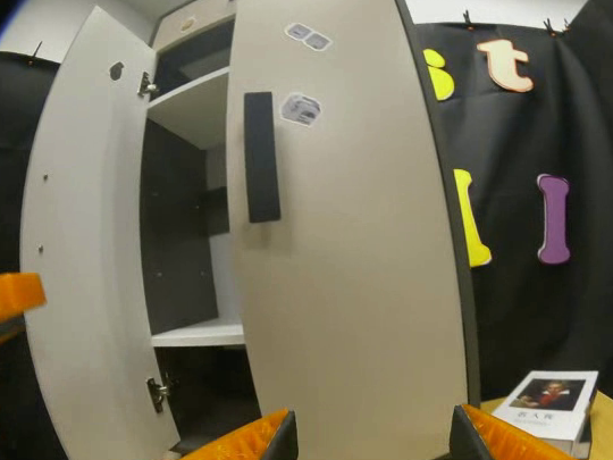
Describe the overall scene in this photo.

A tall, pale cabinet stands in front of black sheeting, with one door swung open to show shelves inside and another door closed. Colourful letter shapes decorate the black backdrop on the right, and a book with a portrait on its cover lies below them. Orange gripper tips show at the edges of the view.

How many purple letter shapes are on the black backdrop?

There is one purple letter shape on the backdrop.

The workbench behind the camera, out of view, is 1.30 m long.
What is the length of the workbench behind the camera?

The workbench is 1.30 m long.

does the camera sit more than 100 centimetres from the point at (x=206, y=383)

no

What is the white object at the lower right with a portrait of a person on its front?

A book

